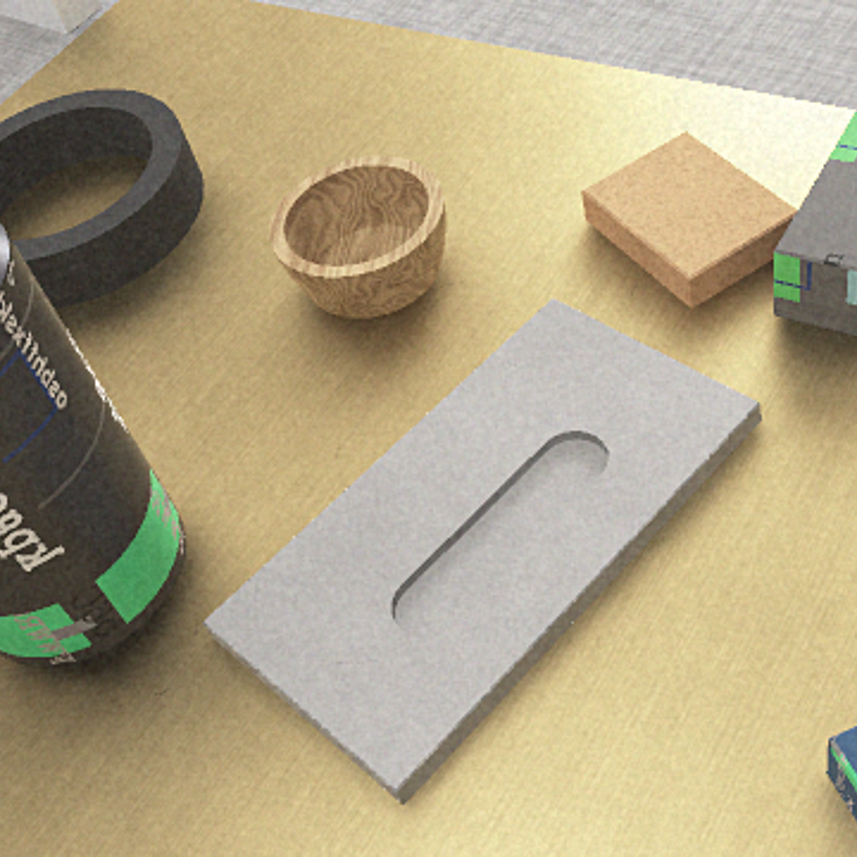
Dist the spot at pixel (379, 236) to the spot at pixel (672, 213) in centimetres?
roughly 10.4 cm

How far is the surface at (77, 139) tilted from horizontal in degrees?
roughly 90 degrees

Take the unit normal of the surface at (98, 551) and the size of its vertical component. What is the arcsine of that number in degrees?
roughly 0 degrees

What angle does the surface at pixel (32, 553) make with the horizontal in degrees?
roughly 90 degrees

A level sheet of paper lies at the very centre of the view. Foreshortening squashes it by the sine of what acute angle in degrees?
roughly 48 degrees

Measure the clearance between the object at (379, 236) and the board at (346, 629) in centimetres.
roughly 4.1 cm

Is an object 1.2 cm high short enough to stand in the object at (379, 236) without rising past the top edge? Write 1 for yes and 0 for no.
1

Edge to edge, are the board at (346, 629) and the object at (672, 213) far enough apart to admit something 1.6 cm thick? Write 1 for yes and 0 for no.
1

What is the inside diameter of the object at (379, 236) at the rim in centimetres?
roughly 5.0 cm

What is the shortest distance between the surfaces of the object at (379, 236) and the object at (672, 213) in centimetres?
roughly 4.6 cm

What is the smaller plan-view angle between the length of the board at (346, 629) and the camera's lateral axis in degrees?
roughly 45 degrees

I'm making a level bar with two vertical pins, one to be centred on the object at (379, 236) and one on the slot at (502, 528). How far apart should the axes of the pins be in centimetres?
roughly 13.0 cm

